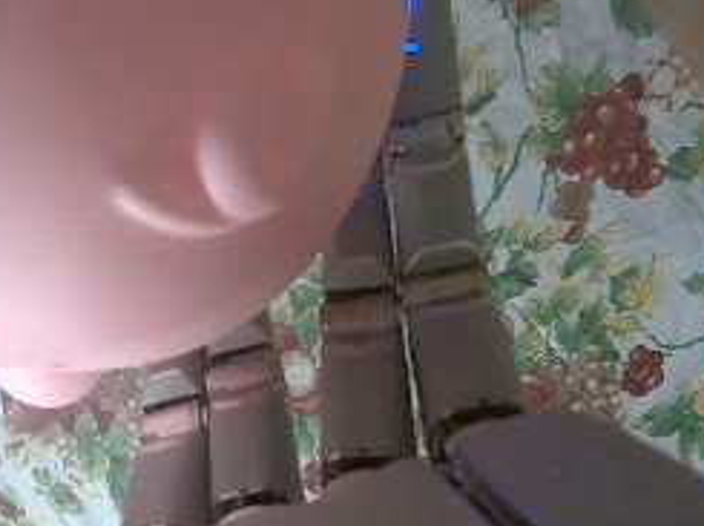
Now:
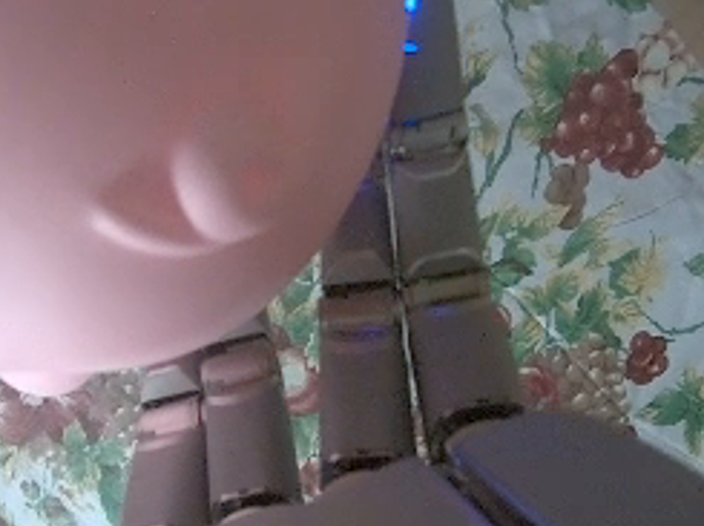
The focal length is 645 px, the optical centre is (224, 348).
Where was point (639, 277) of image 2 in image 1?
[638, 293]
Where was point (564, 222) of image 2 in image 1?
[567, 237]
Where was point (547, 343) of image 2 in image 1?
[548, 353]
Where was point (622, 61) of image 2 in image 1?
[628, 85]
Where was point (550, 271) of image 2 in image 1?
[553, 284]
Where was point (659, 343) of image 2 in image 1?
[656, 357]
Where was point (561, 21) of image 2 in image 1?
[571, 44]
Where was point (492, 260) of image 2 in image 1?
[497, 268]
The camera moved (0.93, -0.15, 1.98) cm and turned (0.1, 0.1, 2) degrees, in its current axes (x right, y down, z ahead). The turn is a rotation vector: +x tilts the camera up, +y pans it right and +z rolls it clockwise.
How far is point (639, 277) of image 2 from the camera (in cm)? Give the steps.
Match in image 1: (638, 293)
Lens distortion: small
Without the rotation = (638, 293) rotated by (-0.1, -0.1, -2) degrees = (634, 280)
Parallax in x = 634 - 639 = -5 px, too small to triangulate
Depth: about 54.0 cm
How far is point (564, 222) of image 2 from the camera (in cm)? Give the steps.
Match in image 1: (567, 237)
Lens distortion: small, but non-square pixels can throw off triangulation
Depth: about 52.7 cm
